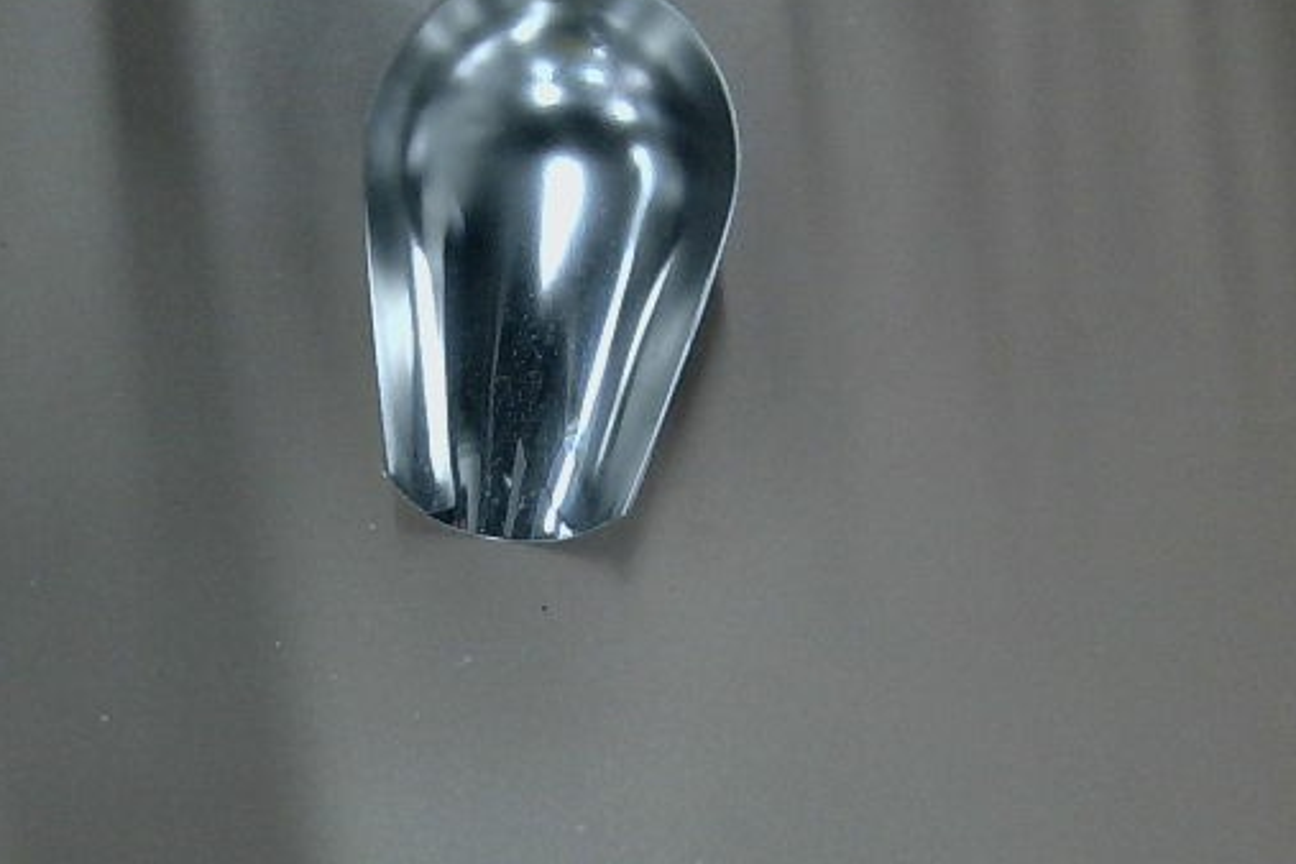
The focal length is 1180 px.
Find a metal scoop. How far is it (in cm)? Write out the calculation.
Position in the image: (553, 131)
Opposite edges: (369, 254), (719, 254)
Size in pixels = 719 - 369 = 350 px
Real size ≈ 9.4 cm
Distance = focal length * real size / size in pixels = 1180 * 9.4 / 350 = 31.7 cm
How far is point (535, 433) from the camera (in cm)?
32.7
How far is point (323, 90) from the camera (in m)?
0.34
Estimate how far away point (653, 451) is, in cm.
34.7
